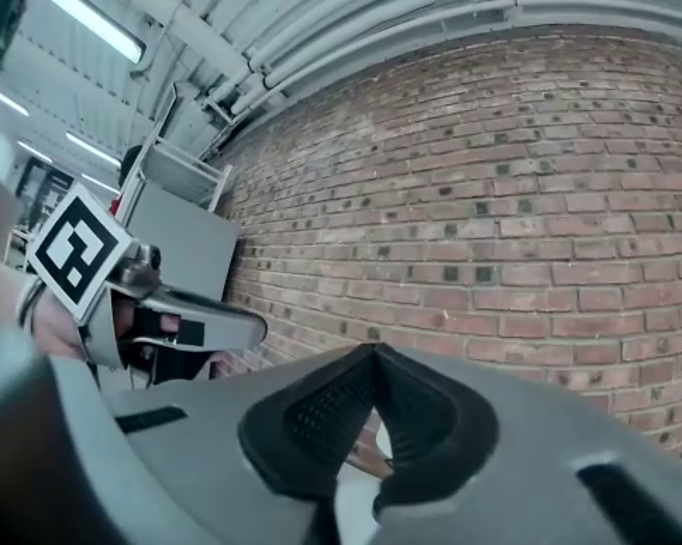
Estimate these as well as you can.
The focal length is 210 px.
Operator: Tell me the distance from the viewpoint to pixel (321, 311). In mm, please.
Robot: 708mm.
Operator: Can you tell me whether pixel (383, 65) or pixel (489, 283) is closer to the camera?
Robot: Pixel (489, 283).
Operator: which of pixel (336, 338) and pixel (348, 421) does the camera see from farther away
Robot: Pixel (336, 338).
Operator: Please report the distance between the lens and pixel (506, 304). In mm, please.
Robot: 396mm.
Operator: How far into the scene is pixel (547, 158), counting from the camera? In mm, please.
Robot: 355mm.
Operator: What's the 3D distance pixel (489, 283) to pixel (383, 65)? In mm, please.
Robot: 1254mm.
